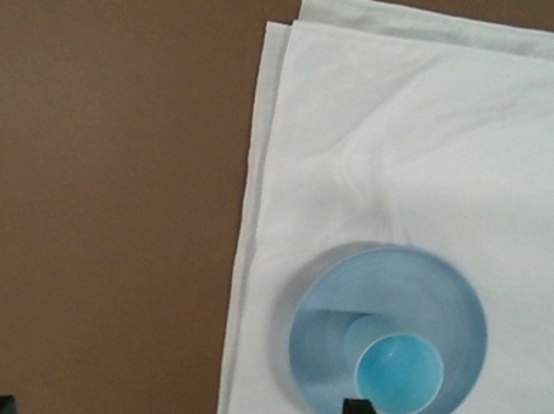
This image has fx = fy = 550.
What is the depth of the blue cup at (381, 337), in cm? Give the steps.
Physical span ~ 19.8 cm
Opposite edges: (293, 325), (484, 353)
Apparent span = sqrt((484 - 293)**2 + (353 - 325)**2) = 193 px
Depth = focal length * physical span / apparent span = 550 * 19.8 / 193 = 56.4 cm
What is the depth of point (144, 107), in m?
0.514
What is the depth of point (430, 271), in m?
0.544
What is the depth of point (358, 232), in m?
0.539
